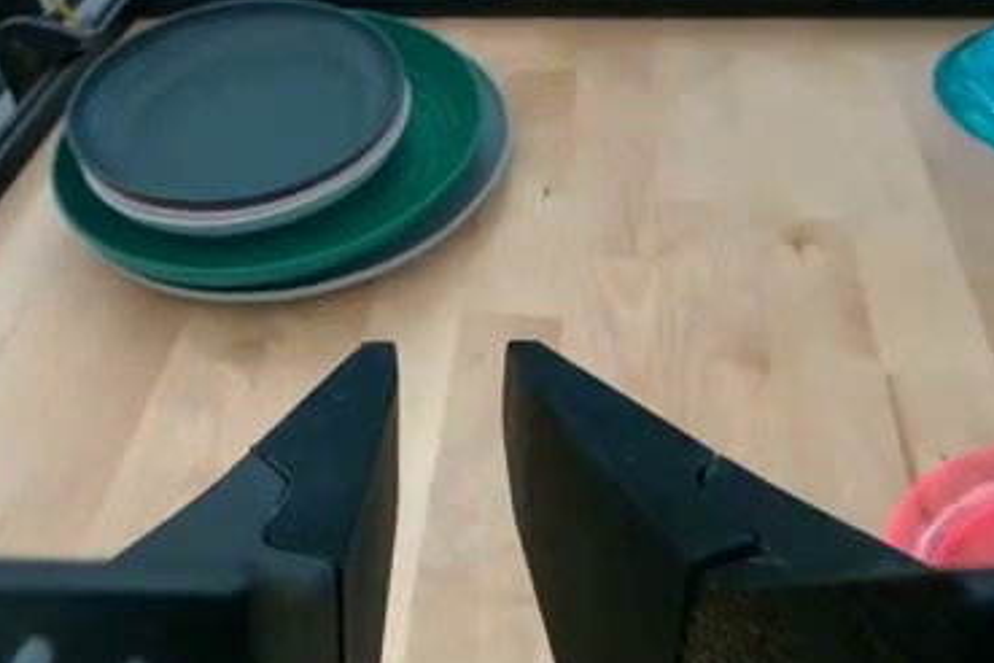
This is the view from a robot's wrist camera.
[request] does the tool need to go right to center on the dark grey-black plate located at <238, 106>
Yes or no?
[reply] No.
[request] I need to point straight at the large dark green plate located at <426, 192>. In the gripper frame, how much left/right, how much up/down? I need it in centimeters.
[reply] Right by 2.0 centimeters, down by 8.0 centimeters.
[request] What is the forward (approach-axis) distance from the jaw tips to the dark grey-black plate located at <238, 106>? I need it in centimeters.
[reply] 42.5 centimeters.
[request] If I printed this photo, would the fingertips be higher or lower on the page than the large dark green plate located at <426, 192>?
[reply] Lower.
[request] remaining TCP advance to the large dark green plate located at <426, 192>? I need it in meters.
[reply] 0.356 meters.
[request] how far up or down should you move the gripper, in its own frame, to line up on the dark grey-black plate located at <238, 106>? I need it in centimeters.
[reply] Down by 4.6 centimeters.
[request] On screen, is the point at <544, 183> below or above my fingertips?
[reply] Above.
